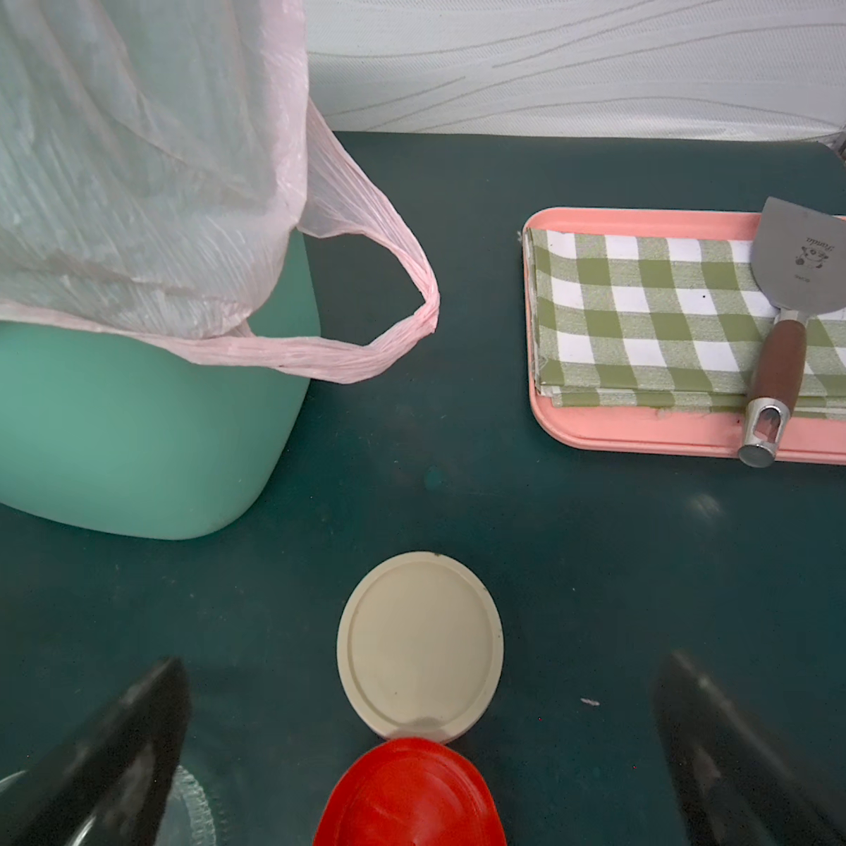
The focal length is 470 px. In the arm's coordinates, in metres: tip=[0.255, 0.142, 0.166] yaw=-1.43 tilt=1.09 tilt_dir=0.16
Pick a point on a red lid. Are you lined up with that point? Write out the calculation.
Red lid: at (411, 797)
Going straight down, the gripper lands at: (433, 736)
Offset right in the picture ≈ -0.010 m
Offset up in the picture ≈ -0.020 m
Picture right, in the arm's axes = (cos(yaw), sin(yaw)) = (cos(-1.43), sin(-1.43)) = (0.140, -0.990)
Picture up, in the arm's axes = (-sin(yaw), cos(yaw)) = (0.990, 0.140)
Move = offset right × picture right + offset up × picture up = -0.010 × (0.140, -0.990) + (-0.020) × (0.990, 0.140) = (-0.021, 0.007) m
Goal = tip + move = (0.255, 0.142) + (-0.021, 0.007) = (0.234, 0.149) m
Distance to move = √((-0.021)² + 0.007²) = 0.022 m
Lined up (within 0.02 m)? 0.022 ≥ 0.02, so no
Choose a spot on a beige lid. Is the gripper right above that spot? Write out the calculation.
Beige lid: at (421, 632)
Going straight down, the gripper lands at: (433, 736)
Offset right in the picture ≈ -0.005 m
Offset up in the picture ≈ 0.040 m
Picture right, in the arm's axes = (cos(yaw), sin(yaw)) = (cos(-1.43), sin(-1.43)) = (0.140, -0.990)
Picture up, in the arm's axes = (-sin(yaw), cos(yaw)) = (0.990, 0.140)
Move = offset right × picture right + offset up × picture up = -0.005 × (0.140, -0.990) + 0.040 × (0.990, 0.140) = (0.039, 0.011) m
Goal = tip + move = (0.255, 0.142) + (0.039, 0.011) = (0.294, 0.153) m
Distance to move = √(0.039² + 0.011²) = 0.041 m
Lined up (within 0.02 m)? 0.041 ≥ 0.02, so no
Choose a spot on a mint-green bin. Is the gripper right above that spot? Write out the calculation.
Mint-green bin: at (106, 436)
Going straight down, the gripper lands at: (433, 736)
Offset right in the picture ≈ -0.130 m
Offset up in the picture ≈ 0.089 m
Picture right, in the arm's axes = (cos(yaw), sin(yaw)) = (cos(-1.43), sin(-1.43)) = (0.140, -0.990)
Picture up, in the arm's axes = (-sin(yaw), cos(yaw)) = (0.990, 0.140)
Move = offset right × picture right + offset up × picture up = -0.130 × (0.140, -0.990) + 0.089 × (0.990, 0.140) = (0.070, 0.141) m
Goal = tip + move = (0.255, 0.142) + (0.070, 0.141) = (0.325, 0.283) m
Distance to move = √(0.070² + 0.141²) = 0.157 m
Lined up (within 0.02 m)? 0.157 ≥ 0.02, so no
